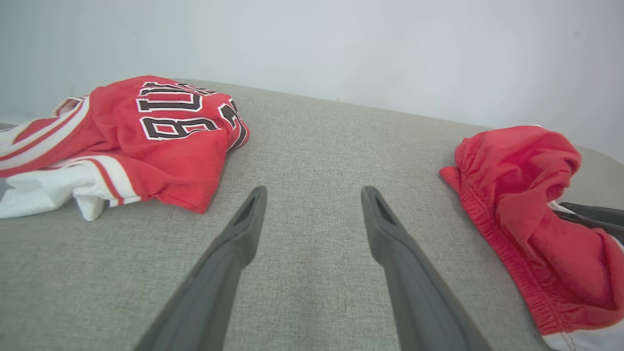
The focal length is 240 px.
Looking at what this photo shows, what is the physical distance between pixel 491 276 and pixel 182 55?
24.53 inches

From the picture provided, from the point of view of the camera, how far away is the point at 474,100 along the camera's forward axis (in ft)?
1.915

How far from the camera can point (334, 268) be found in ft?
0.571

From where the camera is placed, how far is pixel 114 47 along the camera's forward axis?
1.613 feet

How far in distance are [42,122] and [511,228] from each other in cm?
39.0

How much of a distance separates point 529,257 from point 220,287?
22.7cm

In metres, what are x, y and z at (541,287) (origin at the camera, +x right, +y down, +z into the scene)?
(0.178, 0.092, 0.173)

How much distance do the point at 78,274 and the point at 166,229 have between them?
0.187ft

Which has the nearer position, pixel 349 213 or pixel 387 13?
pixel 349 213

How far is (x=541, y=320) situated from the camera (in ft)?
0.536

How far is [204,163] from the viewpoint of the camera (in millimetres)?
187

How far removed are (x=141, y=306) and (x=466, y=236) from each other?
25.4 cm

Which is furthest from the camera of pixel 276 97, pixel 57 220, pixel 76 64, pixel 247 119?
pixel 76 64

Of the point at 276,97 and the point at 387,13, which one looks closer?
the point at 276,97

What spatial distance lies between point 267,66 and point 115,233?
451 millimetres

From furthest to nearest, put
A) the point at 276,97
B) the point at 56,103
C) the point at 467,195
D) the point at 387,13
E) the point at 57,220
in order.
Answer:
the point at 56,103 > the point at 387,13 > the point at 276,97 > the point at 467,195 > the point at 57,220

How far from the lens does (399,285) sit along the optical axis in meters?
0.067

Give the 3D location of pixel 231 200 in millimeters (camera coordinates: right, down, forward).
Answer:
(-66, 27, 202)

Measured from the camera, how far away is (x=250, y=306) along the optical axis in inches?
5.94

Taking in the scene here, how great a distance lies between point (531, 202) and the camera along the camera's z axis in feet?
0.569

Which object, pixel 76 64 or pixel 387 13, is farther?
pixel 76 64

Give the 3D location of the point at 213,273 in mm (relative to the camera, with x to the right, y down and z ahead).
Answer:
(-27, 30, 67)

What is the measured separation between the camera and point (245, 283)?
0.522 feet
